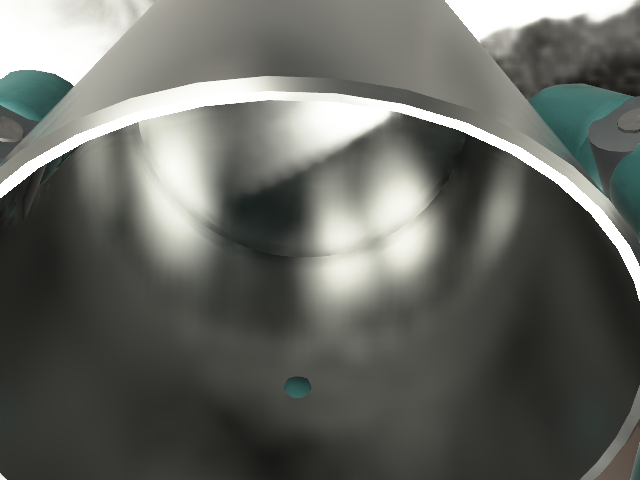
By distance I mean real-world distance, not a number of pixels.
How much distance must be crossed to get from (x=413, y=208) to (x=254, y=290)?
62 mm

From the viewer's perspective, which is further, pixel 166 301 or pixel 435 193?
pixel 435 193

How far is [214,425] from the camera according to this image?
144 millimetres

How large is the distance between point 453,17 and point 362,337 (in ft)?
0.313

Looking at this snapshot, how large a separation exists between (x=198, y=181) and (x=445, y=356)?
99mm

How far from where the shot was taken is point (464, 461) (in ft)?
0.412

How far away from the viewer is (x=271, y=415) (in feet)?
0.499

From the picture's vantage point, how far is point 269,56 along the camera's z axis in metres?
0.063

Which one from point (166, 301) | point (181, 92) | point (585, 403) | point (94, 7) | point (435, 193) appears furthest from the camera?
point (94, 7)

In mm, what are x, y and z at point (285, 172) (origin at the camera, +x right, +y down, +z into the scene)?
(-12, -23, 190)

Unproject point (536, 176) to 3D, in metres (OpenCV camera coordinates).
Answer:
(0.045, -0.013, 0.118)

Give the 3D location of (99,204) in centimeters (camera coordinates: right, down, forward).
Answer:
(-5.7, -0.9, 14.6)

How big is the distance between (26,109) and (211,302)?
0.298 ft

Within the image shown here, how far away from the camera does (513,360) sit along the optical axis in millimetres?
128

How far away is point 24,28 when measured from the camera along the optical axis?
443 mm

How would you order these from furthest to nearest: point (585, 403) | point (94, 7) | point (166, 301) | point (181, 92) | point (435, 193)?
point (94, 7), point (435, 193), point (166, 301), point (585, 403), point (181, 92)

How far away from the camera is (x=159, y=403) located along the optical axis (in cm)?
13.9

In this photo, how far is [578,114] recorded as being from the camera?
10.2 centimetres

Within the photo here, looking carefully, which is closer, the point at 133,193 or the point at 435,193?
the point at 133,193

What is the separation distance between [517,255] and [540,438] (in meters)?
0.043

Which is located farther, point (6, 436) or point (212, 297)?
point (212, 297)

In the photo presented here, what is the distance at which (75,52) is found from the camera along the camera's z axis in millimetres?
455

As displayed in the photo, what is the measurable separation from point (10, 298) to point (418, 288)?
0.371 ft
